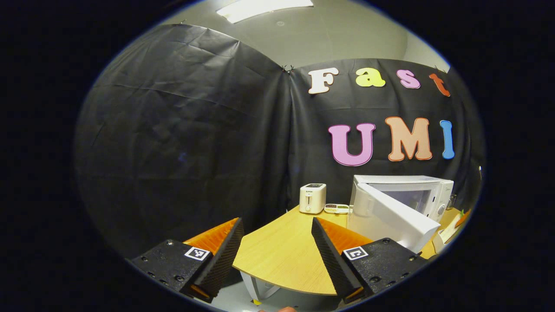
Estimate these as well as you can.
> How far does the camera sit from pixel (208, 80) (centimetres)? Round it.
approximately 48 centimetres
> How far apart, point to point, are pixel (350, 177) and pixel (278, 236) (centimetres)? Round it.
approximately 60 centimetres
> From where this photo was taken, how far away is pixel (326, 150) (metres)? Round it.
approximately 0.88 metres
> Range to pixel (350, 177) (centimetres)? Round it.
approximately 78 centimetres
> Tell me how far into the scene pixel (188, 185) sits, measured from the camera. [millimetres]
approximately 438 millimetres
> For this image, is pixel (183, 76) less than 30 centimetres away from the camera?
no
